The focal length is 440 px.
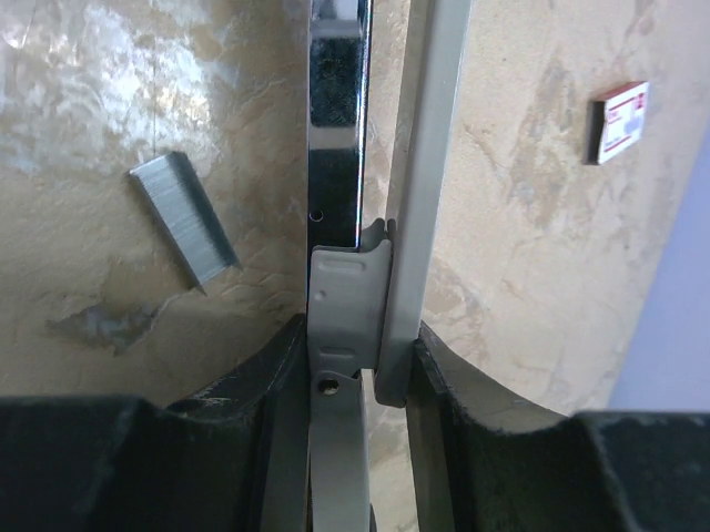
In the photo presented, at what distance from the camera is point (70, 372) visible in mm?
106

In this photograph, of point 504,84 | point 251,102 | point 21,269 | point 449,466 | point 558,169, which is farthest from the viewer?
point 558,169

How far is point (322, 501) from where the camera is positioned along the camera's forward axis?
129 mm

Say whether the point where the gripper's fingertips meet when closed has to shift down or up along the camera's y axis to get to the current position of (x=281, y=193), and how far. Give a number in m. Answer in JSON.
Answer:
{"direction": "up", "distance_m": 0.042}

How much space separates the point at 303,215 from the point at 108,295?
60mm

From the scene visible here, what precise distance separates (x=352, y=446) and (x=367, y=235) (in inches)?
2.47

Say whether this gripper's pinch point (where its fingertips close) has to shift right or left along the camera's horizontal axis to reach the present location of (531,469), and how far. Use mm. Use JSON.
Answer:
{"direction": "right", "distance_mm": 19}

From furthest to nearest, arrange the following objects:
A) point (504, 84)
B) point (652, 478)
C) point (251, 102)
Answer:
1. point (504, 84)
2. point (251, 102)
3. point (652, 478)

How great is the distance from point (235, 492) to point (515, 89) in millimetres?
206

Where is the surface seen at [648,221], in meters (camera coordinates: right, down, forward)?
(0.280, -0.051, 0.425)

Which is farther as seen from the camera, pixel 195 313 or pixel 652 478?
pixel 195 313

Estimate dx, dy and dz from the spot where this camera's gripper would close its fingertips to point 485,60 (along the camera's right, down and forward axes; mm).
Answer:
(53, -108, 34)

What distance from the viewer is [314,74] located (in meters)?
0.098

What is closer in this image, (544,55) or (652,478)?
(652,478)

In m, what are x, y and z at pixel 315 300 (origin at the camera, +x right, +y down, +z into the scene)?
(-0.013, 0.007, 0.117)

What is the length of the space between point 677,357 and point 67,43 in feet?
2.026

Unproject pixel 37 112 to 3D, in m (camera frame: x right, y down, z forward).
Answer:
(-0.067, -0.033, 0.088)

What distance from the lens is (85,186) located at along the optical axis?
0.319 ft

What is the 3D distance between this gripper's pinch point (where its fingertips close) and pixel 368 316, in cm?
3.2

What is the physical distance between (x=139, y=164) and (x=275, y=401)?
0.217 ft

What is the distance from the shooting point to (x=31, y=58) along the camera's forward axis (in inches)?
3.36

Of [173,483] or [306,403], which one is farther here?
[306,403]

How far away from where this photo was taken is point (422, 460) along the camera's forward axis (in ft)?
0.354

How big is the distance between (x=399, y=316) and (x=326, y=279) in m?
0.021

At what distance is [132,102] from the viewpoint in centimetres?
9.9

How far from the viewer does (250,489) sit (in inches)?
2.62

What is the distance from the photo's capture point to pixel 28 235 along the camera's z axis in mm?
92
